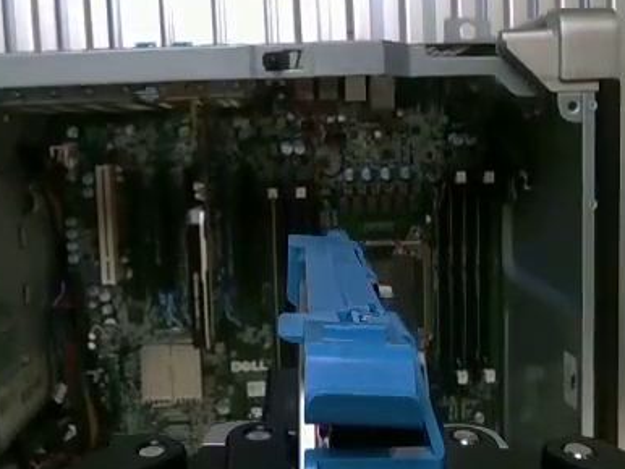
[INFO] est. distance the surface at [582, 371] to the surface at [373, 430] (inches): 12
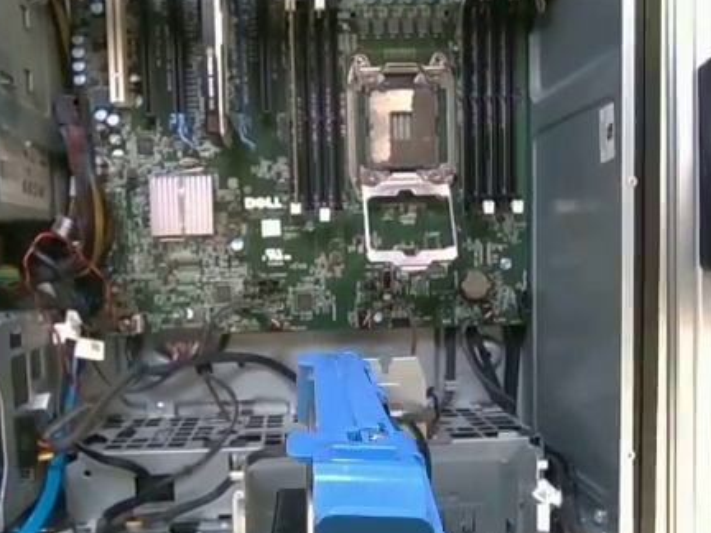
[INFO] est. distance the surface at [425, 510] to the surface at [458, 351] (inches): 16
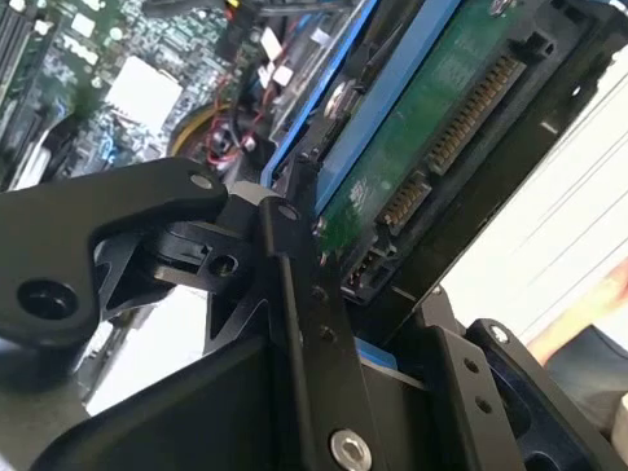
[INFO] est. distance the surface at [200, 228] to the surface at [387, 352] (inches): 2
